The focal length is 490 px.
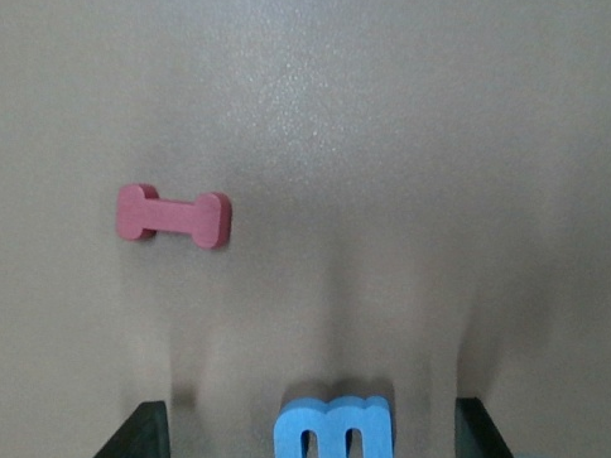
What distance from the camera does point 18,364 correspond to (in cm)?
16.7

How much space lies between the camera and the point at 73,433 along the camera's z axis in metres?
0.167

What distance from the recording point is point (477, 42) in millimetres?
141

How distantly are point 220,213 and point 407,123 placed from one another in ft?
0.204

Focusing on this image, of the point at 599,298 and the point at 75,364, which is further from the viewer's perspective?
the point at 75,364

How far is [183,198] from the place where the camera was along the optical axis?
0.511 ft

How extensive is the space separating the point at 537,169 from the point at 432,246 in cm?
3.9

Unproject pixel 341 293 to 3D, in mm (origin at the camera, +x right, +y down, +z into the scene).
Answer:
(11, 20, 152)

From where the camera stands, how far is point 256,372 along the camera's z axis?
158mm

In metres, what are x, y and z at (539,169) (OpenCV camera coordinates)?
(0.071, -0.018, 0.142)

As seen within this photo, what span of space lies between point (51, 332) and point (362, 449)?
10.7 centimetres

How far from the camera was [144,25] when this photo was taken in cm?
15.3

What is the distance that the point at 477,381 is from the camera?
0.150m

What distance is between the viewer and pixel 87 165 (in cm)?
15.9

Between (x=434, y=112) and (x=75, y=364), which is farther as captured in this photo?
(x=75, y=364)

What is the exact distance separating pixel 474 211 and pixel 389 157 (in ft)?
0.101

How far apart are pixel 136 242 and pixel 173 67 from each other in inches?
2.19

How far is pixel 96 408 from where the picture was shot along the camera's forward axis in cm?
16.5

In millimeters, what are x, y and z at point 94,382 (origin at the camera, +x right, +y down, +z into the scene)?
(-69, 50, 165)

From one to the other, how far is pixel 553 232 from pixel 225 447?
125 millimetres
